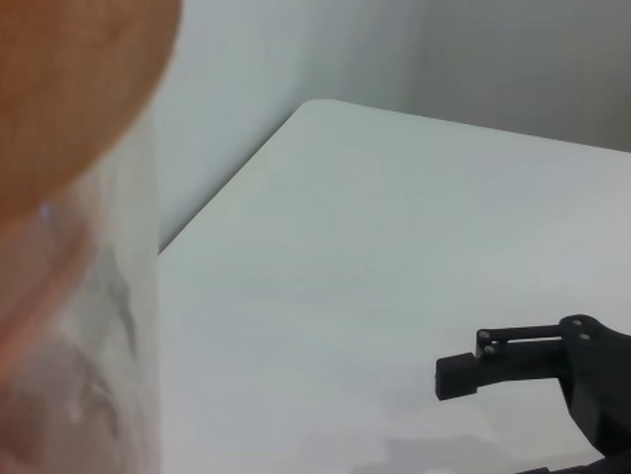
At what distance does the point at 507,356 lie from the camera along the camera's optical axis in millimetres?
344

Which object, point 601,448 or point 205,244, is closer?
point 601,448

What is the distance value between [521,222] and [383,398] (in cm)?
22.8

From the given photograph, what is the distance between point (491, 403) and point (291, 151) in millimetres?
312

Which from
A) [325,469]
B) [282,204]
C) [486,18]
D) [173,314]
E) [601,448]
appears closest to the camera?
[601,448]

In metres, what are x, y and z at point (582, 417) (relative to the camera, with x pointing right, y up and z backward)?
(0.100, -0.068, -0.328)

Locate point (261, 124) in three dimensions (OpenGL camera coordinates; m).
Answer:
(-0.045, 0.094, -0.708)

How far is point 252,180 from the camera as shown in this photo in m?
0.669

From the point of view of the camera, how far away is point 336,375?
1.597 feet

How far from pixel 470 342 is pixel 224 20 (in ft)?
0.899

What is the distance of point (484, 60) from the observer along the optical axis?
1.310 meters

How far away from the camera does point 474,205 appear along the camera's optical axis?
2.159 feet

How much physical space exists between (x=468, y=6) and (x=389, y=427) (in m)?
0.943

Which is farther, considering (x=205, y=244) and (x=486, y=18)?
(x=486, y=18)

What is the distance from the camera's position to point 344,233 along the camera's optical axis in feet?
2.013

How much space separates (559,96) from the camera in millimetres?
1314

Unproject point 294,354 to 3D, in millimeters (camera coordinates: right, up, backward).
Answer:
(-12, -69, -499)

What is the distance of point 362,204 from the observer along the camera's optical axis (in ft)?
2.130

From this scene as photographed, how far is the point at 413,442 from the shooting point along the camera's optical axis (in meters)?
0.449

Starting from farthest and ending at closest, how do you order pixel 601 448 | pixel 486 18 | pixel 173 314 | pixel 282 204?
pixel 486 18
pixel 282 204
pixel 173 314
pixel 601 448

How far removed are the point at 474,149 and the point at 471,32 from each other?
0.605 m

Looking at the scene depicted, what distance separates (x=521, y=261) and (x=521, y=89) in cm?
78.2

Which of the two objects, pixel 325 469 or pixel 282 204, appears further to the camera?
pixel 282 204
